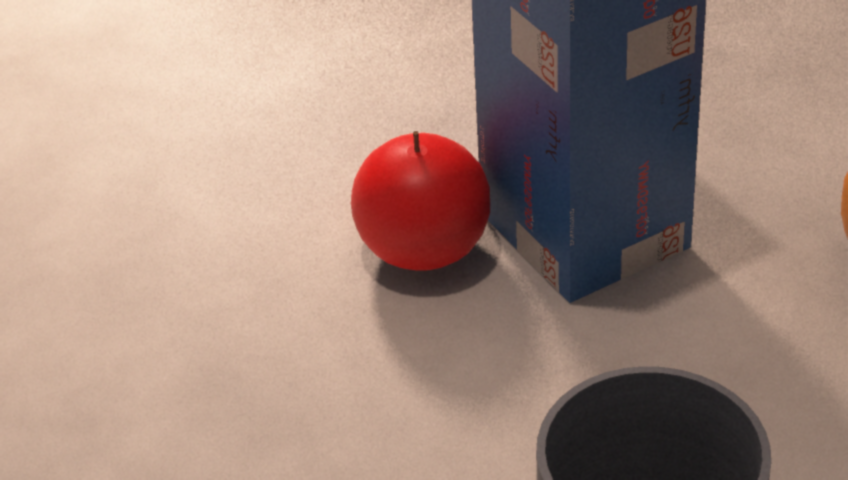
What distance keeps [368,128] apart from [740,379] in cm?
24.5

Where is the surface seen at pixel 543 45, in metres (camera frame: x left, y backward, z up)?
(-0.048, -0.696, 0.078)

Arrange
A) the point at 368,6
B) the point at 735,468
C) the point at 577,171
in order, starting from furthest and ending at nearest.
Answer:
the point at 368,6
the point at 577,171
the point at 735,468

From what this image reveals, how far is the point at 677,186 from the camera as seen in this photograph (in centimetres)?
76.1

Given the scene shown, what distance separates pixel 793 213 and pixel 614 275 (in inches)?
3.83

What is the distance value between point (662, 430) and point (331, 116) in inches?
12.27

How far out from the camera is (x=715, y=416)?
616mm

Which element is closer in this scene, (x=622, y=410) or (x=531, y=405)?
(x=622, y=410)

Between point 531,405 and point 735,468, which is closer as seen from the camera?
point 735,468

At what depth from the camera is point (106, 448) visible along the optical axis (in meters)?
0.718

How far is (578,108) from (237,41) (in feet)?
0.965

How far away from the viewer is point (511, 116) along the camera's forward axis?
0.747 m

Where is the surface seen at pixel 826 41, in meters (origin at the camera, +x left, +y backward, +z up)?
(-0.211, -0.908, 0.104)

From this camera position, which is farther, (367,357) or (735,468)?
(367,357)

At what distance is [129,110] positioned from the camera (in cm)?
89.6

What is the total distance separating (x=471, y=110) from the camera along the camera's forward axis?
880 mm

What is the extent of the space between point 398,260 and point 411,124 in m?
0.126

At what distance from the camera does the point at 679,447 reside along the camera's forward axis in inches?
25.10

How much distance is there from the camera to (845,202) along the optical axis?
743 millimetres

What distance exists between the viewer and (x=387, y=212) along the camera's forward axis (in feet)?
2.476

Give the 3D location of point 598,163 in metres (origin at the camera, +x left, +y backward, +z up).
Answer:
(-0.073, -0.725, 0.032)

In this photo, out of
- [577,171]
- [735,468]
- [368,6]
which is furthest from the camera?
[368,6]

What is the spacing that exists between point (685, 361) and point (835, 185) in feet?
0.460
